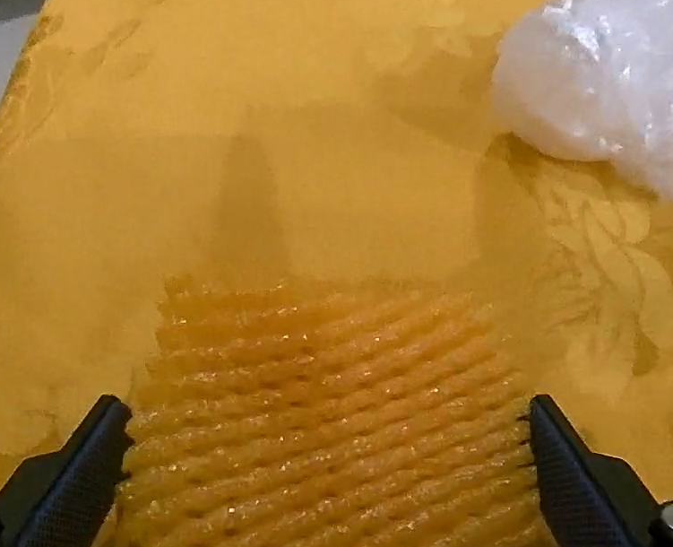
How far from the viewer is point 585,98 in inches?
4.80

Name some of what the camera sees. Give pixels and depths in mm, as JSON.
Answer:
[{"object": "yellow tablecloth", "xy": [322, 21], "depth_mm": 209}]

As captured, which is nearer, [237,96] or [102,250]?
[102,250]

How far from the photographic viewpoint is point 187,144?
16.7cm

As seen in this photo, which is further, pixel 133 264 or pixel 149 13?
pixel 149 13

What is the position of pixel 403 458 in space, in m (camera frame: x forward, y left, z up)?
(0.100, -0.013, -0.035)

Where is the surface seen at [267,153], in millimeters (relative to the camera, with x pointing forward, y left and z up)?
(165, 21, 36)

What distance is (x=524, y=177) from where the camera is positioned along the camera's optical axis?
0.162 meters

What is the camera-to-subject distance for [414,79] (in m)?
0.187

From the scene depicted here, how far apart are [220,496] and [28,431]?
5.8 cm

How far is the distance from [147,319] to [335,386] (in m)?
0.054

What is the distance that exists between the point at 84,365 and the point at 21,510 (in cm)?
5.8

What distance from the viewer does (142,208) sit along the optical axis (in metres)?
0.153

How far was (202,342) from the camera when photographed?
0.359ft

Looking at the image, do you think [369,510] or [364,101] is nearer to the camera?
[369,510]

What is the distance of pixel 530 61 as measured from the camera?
0.132 meters

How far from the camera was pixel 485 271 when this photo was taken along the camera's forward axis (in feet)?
0.468

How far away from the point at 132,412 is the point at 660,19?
0.160 metres
